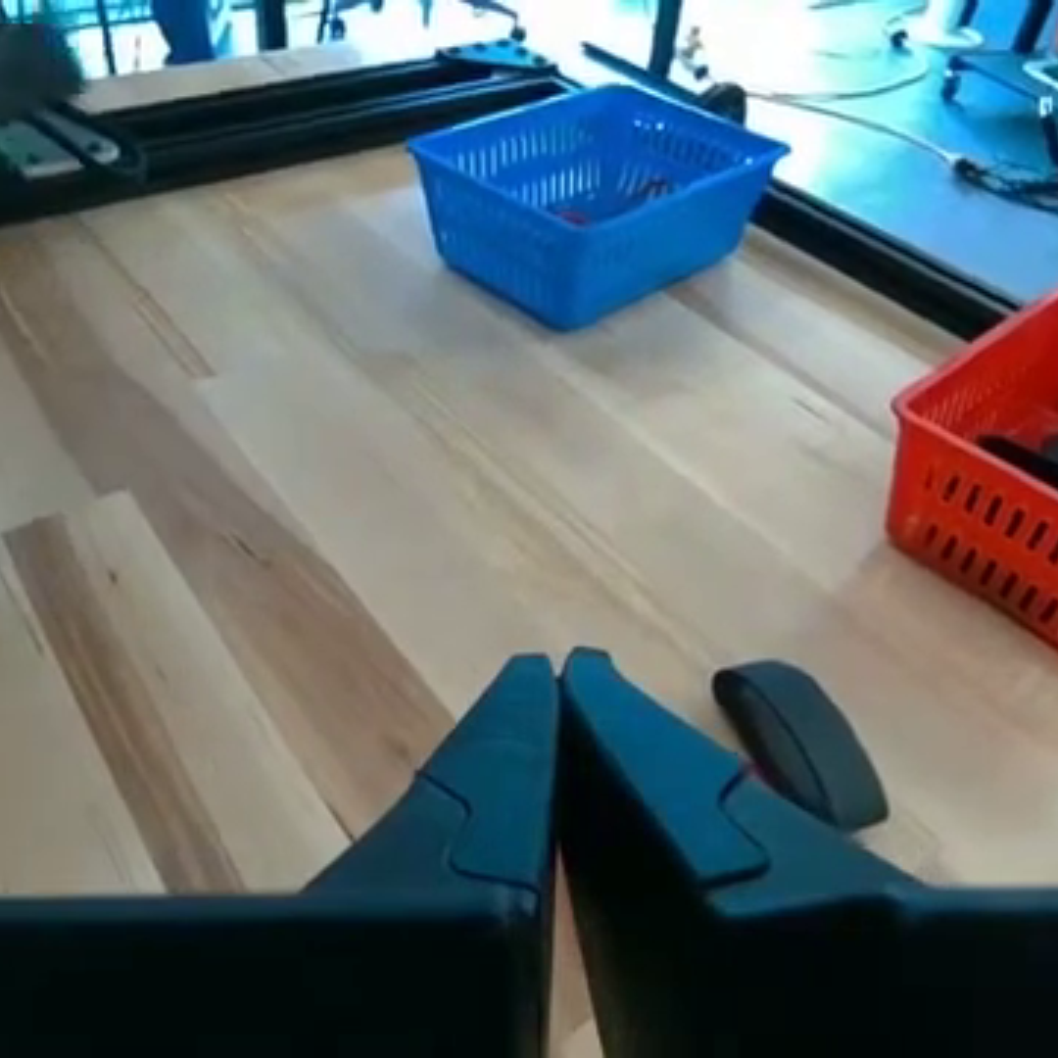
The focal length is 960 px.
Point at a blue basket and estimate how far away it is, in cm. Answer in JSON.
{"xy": [589, 189], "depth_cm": 52.4}
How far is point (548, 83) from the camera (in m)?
0.612
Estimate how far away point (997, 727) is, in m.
0.282
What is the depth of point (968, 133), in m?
2.949
